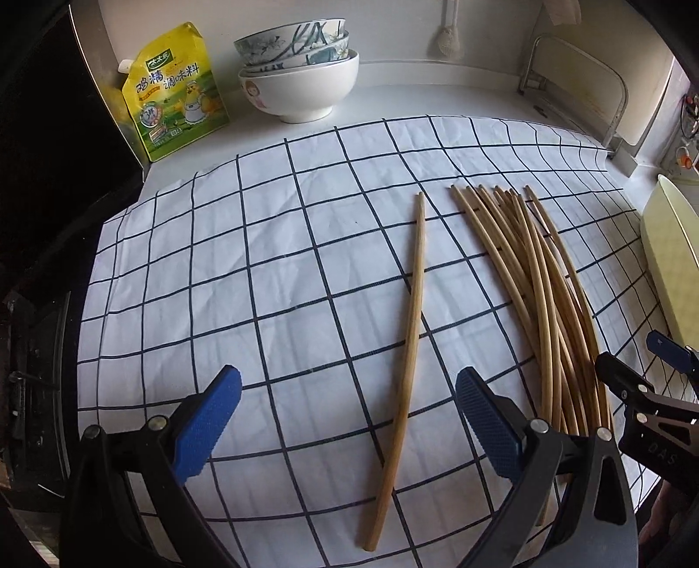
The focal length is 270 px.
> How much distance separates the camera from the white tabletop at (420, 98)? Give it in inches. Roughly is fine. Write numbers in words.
Twelve inches.
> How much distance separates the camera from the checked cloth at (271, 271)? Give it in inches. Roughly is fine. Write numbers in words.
Seven inches.
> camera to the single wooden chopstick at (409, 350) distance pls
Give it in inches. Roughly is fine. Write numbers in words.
Six inches.
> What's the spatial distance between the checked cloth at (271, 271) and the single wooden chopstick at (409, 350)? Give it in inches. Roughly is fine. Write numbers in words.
Four inches.
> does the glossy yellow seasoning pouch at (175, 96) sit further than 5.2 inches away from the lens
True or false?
True.
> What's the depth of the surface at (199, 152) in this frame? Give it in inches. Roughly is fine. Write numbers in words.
Ten inches.
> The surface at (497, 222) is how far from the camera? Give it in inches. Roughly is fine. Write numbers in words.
Seven inches.
